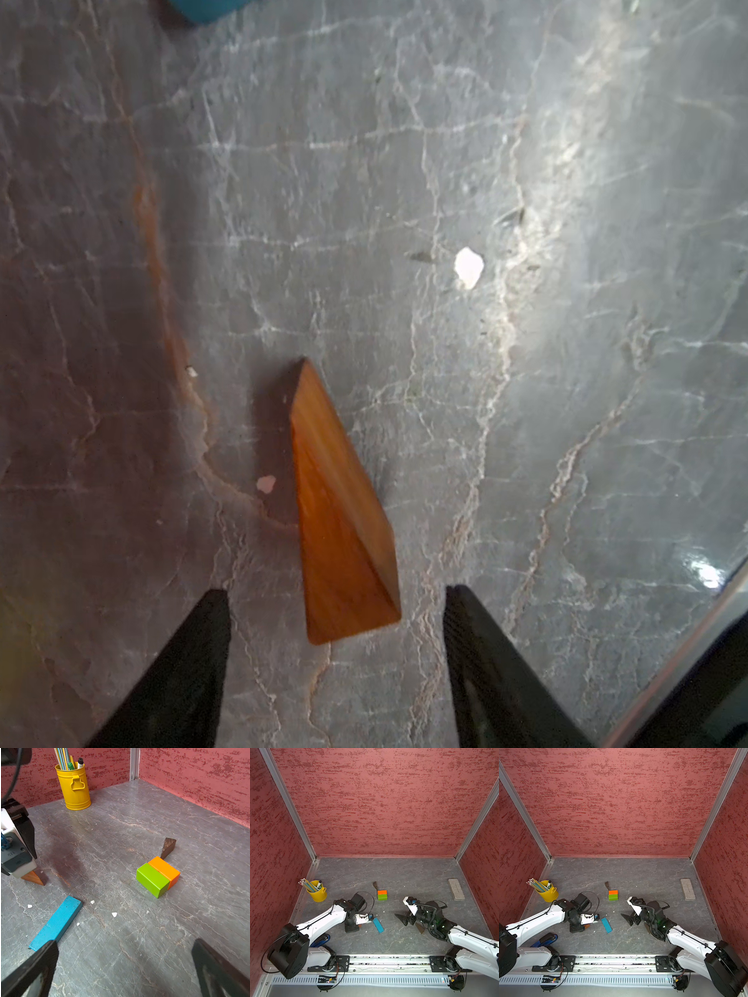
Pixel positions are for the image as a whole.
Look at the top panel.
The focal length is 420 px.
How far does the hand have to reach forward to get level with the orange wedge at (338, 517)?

6 mm

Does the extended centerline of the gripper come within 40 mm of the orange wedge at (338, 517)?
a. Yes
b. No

a.

